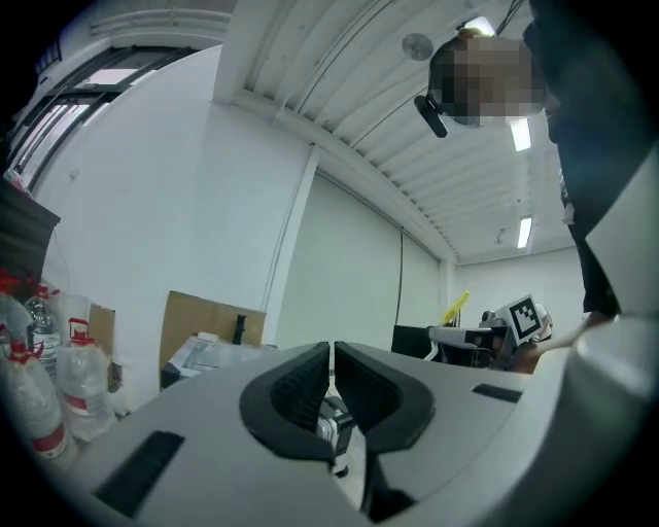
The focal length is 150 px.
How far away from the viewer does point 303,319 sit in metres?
1.29

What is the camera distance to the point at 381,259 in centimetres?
201.9

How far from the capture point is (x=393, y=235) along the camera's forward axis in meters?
2.30

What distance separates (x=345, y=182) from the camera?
5.902 ft

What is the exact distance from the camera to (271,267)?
3.464ft

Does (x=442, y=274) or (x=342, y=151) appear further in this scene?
(x=442, y=274)

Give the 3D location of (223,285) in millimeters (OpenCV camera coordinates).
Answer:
(-650, 136, 865)

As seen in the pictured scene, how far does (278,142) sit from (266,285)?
1.31 metres

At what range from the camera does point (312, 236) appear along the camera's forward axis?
4.812ft

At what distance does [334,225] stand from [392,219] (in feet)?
3.98

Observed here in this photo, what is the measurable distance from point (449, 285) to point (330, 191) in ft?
11.38

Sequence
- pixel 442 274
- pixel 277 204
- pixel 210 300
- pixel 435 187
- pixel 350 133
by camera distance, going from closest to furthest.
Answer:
pixel 210 300 → pixel 277 204 → pixel 350 133 → pixel 435 187 → pixel 442 274

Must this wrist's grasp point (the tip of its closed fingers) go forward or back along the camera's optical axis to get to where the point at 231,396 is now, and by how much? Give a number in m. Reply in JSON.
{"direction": "back", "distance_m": 0.057}

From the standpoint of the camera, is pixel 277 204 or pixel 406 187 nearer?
pixel 277 204

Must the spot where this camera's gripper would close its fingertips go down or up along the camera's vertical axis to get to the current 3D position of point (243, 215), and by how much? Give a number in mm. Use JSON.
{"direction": "up", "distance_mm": 394}

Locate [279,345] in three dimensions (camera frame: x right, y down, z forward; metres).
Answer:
(-0.388, 0.656, 1.141)

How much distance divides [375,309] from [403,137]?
2002 millimetres

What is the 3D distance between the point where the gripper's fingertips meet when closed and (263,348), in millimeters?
915

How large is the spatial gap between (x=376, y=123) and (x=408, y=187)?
42.33 inches

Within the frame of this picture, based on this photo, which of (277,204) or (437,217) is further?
(437,217)

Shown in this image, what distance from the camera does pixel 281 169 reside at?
120.5 centimetres

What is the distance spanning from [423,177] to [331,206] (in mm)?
1357

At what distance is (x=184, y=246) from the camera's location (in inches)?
29.68

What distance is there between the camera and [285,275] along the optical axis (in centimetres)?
106.0

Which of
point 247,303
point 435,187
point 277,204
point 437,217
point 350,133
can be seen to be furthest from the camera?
point 437,217

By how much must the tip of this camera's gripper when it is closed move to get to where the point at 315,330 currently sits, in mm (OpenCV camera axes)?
(-119, 553, 1230)

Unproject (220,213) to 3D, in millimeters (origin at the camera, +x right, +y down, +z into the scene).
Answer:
(-719, -340, 901)
